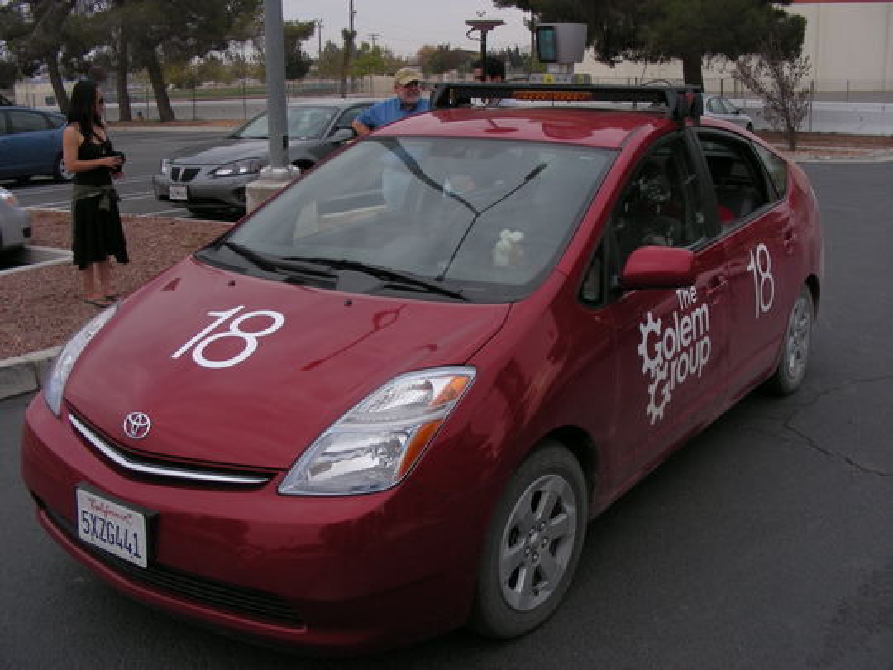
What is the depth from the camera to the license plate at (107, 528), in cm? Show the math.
Edges: (77, 489), (145, 568)
Physical size across the line of sight ~ 28.6 cm
Apparent size = sqrt((145 - 77)**2 + (568 - 489)**2) = 104 px
Focal length ~ 980 px
Depth = focal length * physical size / apparent size = 980 * 28.6 / 104 = 269.5 cm
